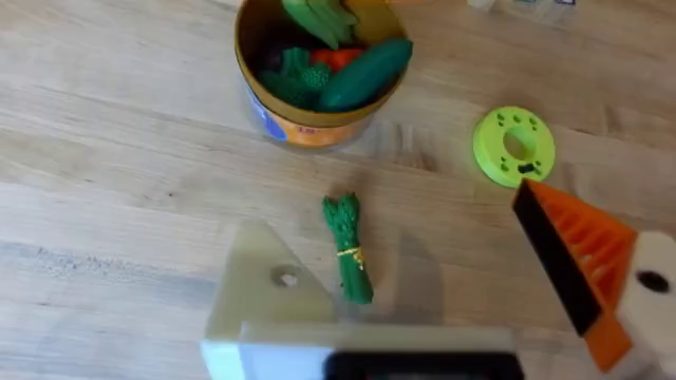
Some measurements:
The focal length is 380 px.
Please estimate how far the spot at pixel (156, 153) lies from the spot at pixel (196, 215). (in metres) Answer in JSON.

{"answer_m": 0.074}

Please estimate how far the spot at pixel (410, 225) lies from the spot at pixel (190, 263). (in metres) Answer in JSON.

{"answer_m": 0.216}

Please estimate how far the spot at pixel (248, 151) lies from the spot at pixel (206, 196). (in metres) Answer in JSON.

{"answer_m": 0.062}

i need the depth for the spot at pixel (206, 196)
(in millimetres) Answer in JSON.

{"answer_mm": 365}

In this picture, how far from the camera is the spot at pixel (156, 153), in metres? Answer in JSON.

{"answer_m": 0.369}

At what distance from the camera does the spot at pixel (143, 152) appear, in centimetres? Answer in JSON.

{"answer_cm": 36.7}

